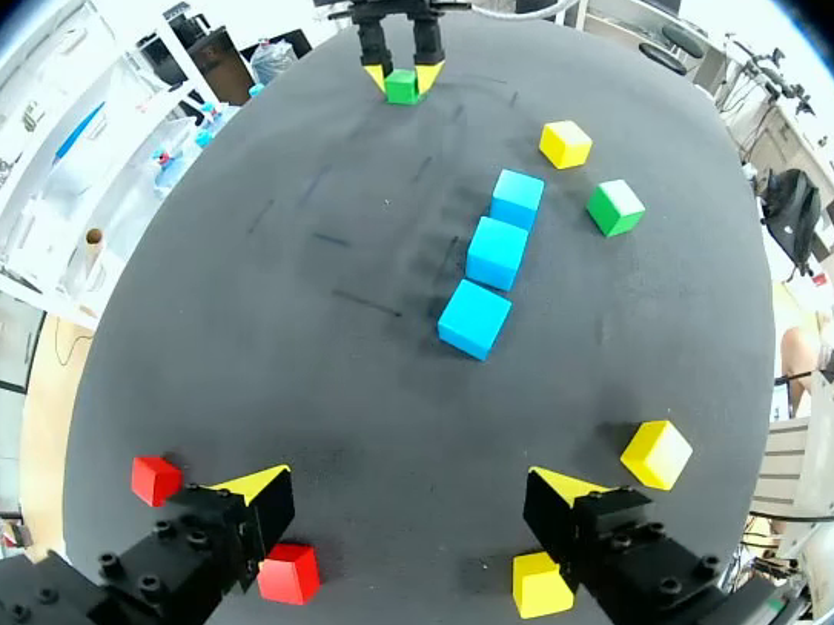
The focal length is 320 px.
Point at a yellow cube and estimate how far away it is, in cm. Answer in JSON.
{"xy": [565, 143], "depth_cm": 18.9}
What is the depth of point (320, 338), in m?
0.205
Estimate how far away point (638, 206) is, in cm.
17.0
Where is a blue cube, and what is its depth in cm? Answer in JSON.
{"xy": [470, 324], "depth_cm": 16.5}
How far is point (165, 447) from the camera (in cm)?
20.0
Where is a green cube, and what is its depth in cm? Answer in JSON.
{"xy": [616, 208], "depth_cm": 17.1}
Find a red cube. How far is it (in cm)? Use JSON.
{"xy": [289, 570], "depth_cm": 14.3}
